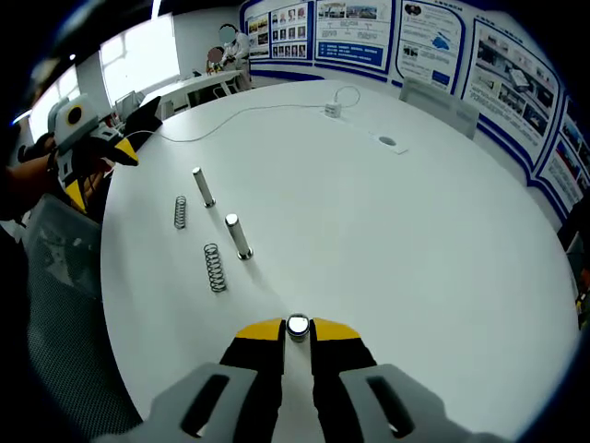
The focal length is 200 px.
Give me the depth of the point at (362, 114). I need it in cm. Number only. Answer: 47.7
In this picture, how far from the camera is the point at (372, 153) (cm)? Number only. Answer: 33.3
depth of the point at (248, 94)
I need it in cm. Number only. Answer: 64.2
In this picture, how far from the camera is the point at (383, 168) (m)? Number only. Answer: 0.304
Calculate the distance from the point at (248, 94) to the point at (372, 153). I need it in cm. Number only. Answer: 61.6
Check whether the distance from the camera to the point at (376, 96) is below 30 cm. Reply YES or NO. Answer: NO
